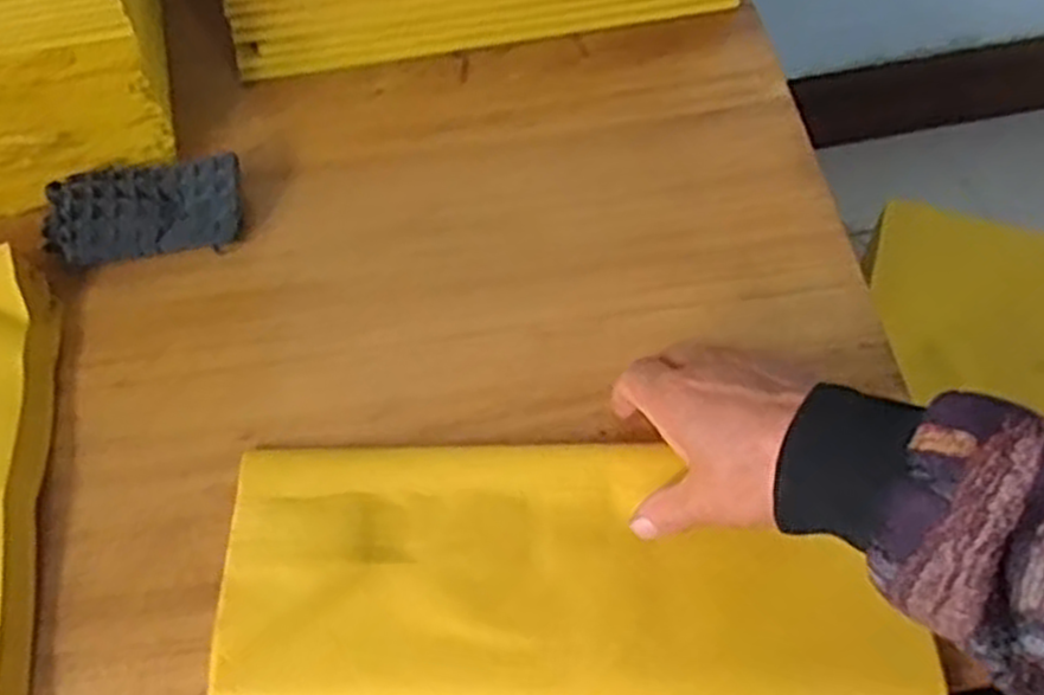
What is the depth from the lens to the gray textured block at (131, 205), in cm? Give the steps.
Edges: (42, 228), (242, 197)
True size across the view ≈ 11.5 cm
Apparent size = √((242 − 42)² + (228 − 197)²) = 202 px
Focal length ≈ 940 px
Depth = focal length × true size ÷ apparent size = 940 × 11.5 ÷ 202 = 53.5 cm
